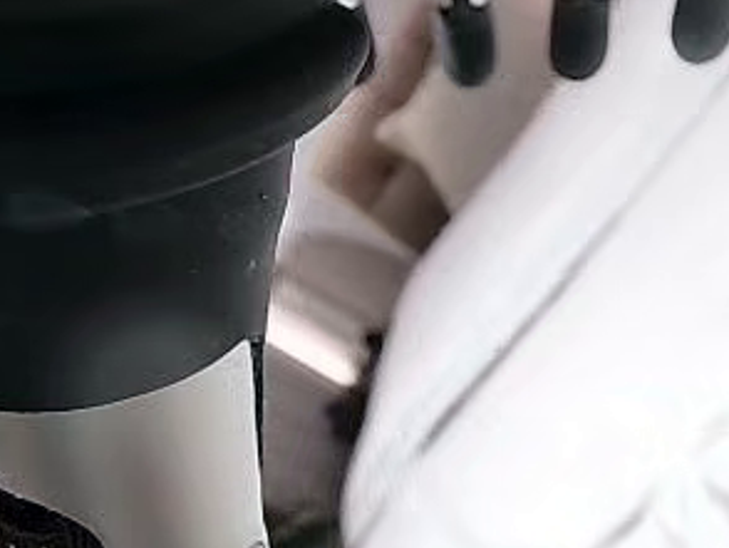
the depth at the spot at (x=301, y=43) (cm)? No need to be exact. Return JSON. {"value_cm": 7}
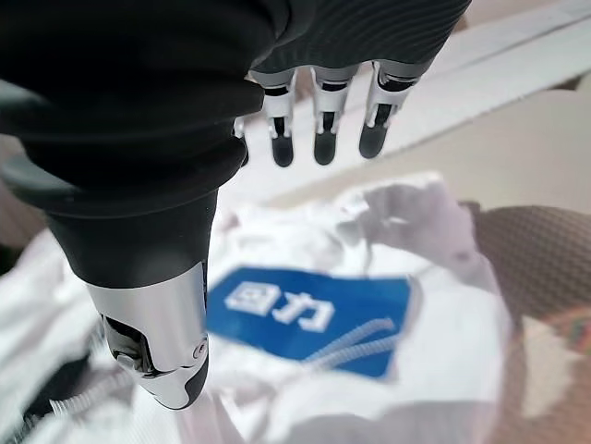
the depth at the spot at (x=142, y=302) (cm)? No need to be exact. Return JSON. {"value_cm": 8}
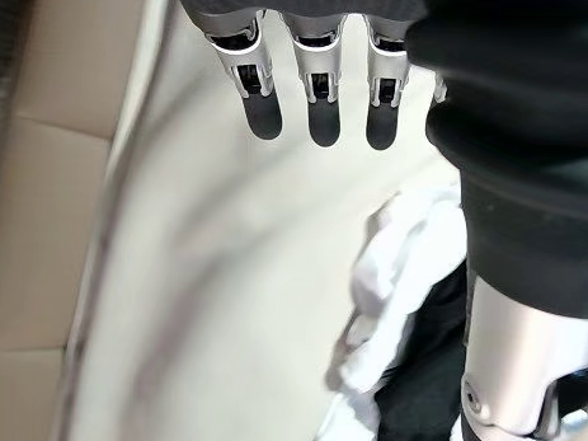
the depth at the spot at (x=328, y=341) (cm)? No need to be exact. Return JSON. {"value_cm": 40}
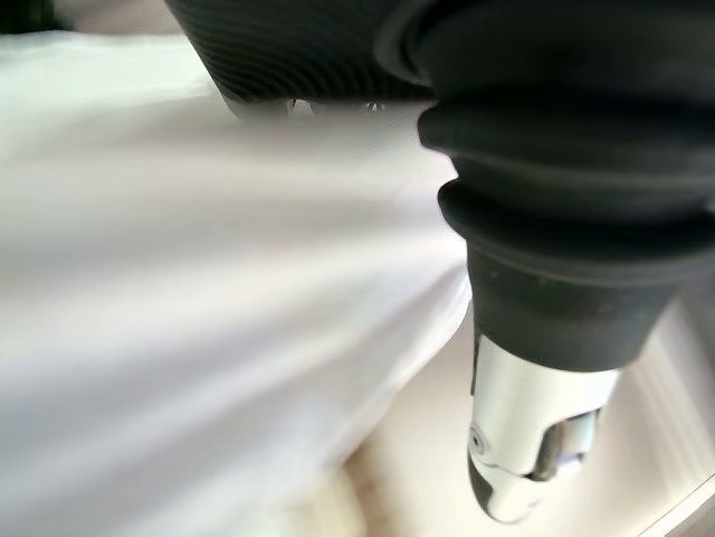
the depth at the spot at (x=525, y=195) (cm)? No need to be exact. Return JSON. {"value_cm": 8}
